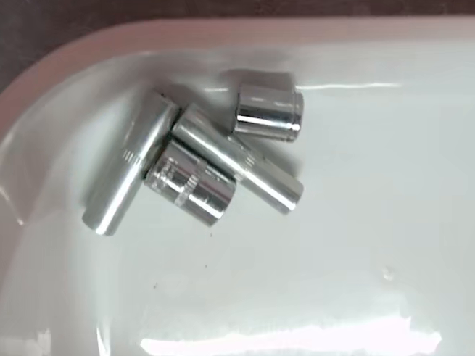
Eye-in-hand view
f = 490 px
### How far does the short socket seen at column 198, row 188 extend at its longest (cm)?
2.6 cm

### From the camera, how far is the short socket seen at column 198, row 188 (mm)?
156 mm

